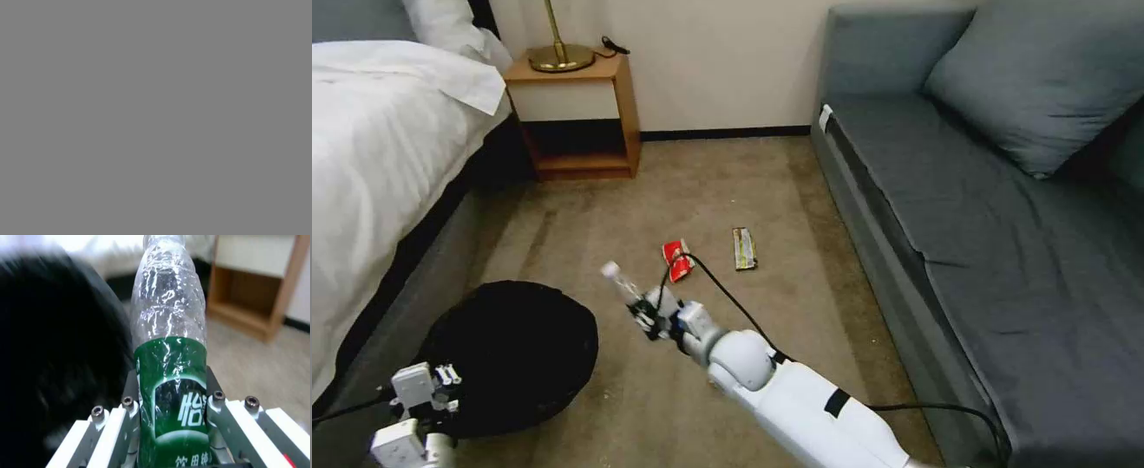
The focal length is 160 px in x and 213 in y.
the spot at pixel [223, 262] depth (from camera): 938 mm
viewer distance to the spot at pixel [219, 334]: 901 mm
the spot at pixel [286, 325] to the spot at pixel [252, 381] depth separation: 371 mm
